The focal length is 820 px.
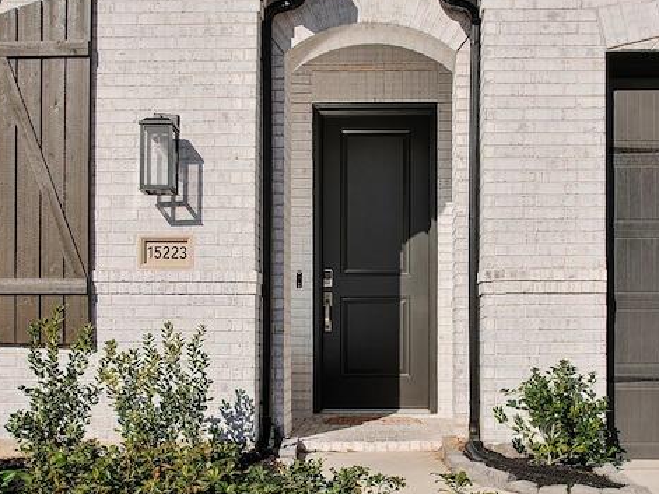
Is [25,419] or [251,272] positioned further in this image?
[251,272]

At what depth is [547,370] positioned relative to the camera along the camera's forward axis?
4.91 m

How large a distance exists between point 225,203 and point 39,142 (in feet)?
3.99

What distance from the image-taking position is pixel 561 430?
4665mm

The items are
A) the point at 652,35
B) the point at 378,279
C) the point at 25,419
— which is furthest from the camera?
the point at 378,279

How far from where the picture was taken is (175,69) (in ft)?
16.9

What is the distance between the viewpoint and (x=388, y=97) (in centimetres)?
647

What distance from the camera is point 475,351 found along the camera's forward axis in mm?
5105

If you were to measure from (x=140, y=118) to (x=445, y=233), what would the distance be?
98.0 inches

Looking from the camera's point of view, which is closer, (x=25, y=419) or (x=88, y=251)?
(x=25, y=419)

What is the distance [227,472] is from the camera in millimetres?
3258

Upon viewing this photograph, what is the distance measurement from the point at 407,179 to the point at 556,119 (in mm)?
1743

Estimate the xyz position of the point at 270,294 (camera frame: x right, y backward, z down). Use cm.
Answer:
(-38, -531, 31)

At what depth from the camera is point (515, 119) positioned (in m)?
4.99

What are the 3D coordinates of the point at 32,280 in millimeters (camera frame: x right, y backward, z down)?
(-1819, -5126, 207)

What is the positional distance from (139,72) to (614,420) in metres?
3.65

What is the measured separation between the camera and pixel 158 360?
177 inches

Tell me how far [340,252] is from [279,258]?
1.28 meters

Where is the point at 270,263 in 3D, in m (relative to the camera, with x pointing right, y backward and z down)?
(-0.38, -5.31, 0.11)

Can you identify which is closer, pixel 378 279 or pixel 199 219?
pixel 199 219

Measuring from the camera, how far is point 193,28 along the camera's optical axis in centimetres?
515

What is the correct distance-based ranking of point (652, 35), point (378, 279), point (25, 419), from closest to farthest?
point (25, 419)
point (652, 35)
point (378, 279)

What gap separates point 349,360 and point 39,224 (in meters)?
2.61
